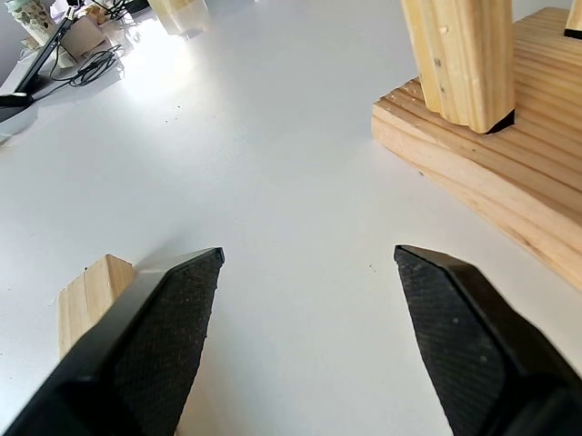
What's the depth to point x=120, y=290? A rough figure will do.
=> 15 centimetres.
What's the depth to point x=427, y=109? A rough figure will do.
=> 15 centimetres.
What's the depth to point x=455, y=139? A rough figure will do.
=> 13 centimetres.
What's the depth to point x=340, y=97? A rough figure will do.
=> 22 centimetres.
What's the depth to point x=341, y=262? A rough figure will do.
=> 14 centimetres.
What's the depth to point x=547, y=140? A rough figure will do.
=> 11 centimetres.
